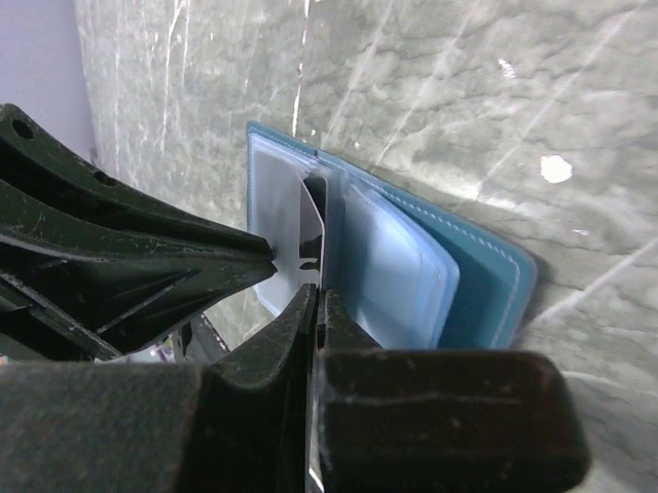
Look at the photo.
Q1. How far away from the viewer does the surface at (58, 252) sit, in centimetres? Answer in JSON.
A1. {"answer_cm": 13.5}

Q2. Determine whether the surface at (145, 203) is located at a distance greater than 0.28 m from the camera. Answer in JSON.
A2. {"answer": false}

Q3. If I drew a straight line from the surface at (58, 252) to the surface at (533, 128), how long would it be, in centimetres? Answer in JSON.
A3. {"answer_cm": 15.2}

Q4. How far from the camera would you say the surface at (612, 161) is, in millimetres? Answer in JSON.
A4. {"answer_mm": 93}

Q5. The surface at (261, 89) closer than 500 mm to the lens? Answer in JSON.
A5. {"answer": true}

